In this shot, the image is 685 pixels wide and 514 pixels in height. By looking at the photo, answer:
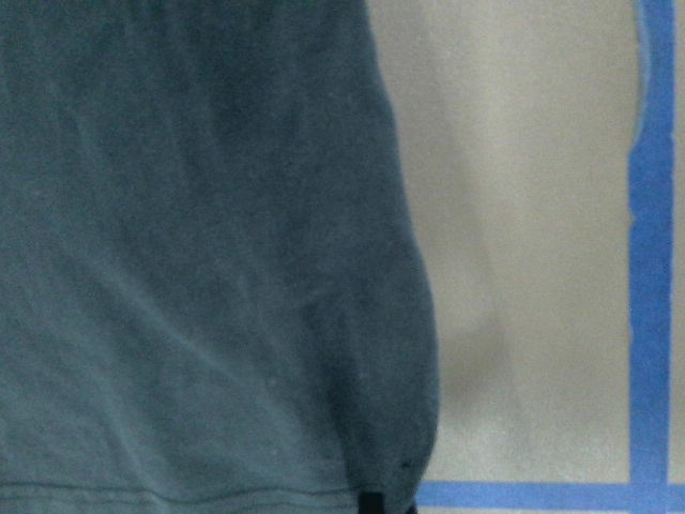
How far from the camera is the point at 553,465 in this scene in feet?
0.479

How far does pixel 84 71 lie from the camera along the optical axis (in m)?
0.141

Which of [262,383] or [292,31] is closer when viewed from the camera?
[292,31]

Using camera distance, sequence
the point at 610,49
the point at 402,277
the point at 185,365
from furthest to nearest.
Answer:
the point at 185,365 > the point at 402,277 > the point at 610,49

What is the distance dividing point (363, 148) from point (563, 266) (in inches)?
2.37

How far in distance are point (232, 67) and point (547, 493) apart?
0.153 metres

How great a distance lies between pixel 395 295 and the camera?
13.8 centimetres

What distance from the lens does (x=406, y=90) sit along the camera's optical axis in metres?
0.124

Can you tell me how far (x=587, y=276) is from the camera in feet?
0.419

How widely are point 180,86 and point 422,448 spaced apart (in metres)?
0.125

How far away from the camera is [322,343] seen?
14.4cm

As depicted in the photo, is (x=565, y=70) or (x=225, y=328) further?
(x=225, y=328)

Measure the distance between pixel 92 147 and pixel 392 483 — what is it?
0.136m

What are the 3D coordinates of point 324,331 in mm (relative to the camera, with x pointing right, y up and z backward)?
(-5, -22, -143)

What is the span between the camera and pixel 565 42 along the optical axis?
4.45 inches

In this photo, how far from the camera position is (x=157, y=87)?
0.137 meters

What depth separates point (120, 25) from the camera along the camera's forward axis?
134mm

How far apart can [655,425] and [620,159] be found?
74mm

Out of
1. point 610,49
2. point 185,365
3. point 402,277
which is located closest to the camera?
point 610,49

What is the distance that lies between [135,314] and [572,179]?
0.134m

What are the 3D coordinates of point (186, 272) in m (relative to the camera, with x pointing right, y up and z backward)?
(-0.047, -0.005, -0.149)

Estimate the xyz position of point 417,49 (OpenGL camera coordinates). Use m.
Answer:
(0.018, 0.050, -0.121)

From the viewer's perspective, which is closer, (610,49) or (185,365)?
(610,49)
